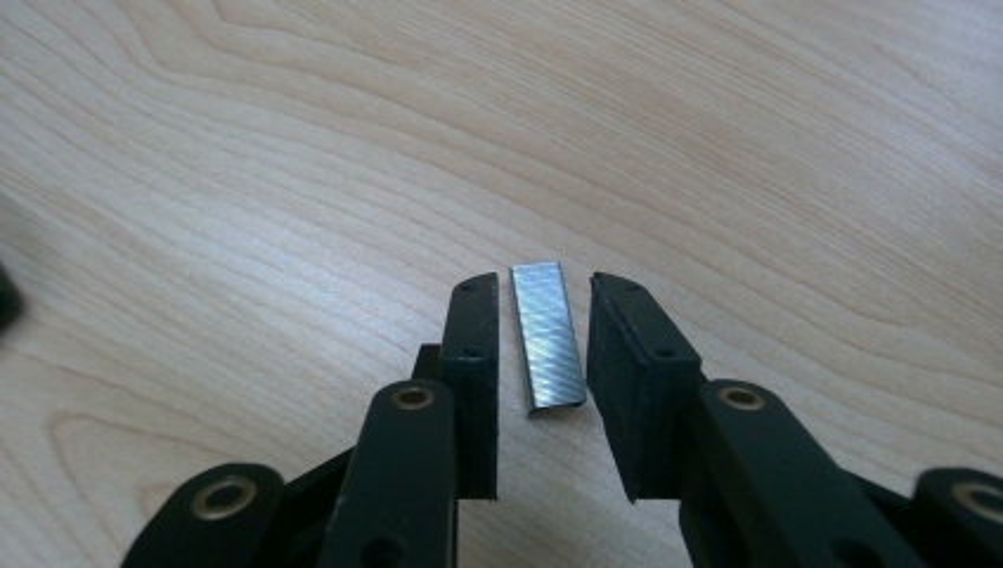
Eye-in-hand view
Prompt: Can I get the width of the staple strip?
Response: 1.1 cm

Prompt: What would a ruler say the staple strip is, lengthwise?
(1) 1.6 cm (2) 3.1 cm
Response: (2)

